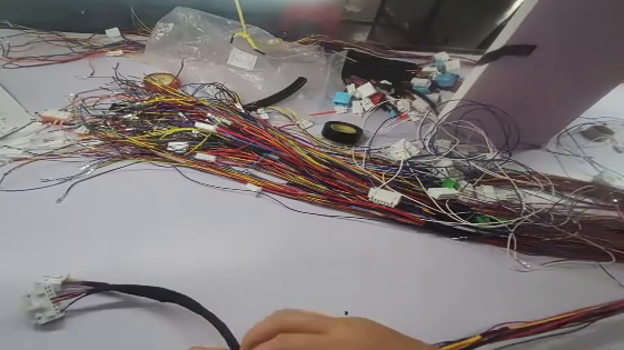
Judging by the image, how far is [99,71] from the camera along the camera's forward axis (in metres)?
0.595

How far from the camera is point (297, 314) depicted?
0.225m

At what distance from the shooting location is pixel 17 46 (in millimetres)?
612

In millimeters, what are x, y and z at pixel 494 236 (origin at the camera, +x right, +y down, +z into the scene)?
(221, 99, 444)

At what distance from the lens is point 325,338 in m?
0.209

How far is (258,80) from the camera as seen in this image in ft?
2.024

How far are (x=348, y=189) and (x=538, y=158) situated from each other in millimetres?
372

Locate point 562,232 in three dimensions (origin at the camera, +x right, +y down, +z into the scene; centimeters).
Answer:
(31.6, 9.7, 46.8)

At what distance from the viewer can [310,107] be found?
2.029 feet

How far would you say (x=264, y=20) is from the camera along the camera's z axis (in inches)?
67.24

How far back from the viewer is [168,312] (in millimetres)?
324

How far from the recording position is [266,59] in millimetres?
646

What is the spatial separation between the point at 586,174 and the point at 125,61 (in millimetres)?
846

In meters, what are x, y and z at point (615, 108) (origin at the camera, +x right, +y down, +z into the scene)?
(0.679, -0.200, 0.834)
